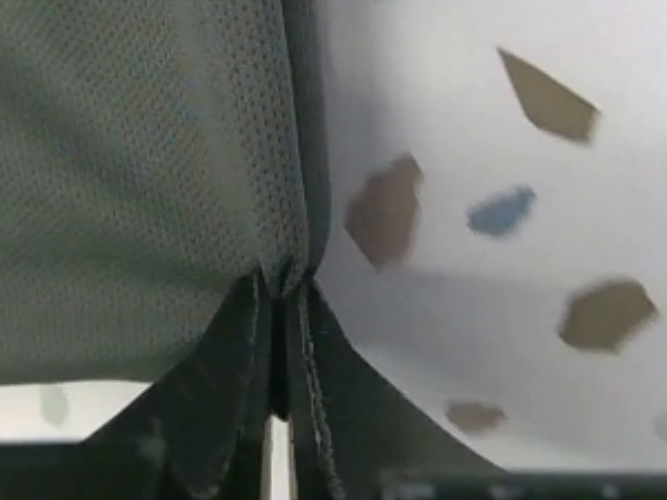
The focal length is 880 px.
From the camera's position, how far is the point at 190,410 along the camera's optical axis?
89 mm

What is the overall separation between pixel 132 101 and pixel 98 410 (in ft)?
0.233

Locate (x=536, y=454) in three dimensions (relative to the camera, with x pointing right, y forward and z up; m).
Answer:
(0.036, 0.161, -0.036)

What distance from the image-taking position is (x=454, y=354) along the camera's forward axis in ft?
0.512

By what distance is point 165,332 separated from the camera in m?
0.163

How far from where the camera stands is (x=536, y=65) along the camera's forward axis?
0.428 feet

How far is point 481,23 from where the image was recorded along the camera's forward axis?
13.0cm

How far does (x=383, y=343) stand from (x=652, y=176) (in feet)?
0.178

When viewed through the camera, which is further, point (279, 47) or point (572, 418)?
point (572, 418)

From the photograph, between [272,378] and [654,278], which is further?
[654,278]

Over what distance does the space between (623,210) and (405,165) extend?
34 millimetres

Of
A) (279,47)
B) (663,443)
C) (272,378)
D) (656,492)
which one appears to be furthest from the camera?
(663,443)

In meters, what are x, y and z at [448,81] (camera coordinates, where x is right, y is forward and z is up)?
(0.018, 0.135, 0.026)

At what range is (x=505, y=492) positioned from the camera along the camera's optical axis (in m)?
0.034

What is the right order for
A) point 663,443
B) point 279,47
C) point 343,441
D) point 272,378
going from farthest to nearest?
point 663,443, point 279,47, point 272,378, point 343,441

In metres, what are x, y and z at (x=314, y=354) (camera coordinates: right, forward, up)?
(-0.002, 0.107, -0.012)

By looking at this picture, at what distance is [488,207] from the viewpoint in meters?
0.142

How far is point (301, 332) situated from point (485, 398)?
0.055m

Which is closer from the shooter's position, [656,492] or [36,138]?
[656,492]

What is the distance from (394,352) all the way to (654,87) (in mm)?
63

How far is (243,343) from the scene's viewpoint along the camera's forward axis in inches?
4.37

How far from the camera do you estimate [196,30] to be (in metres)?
0.134

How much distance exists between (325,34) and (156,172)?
3.7 centimetres
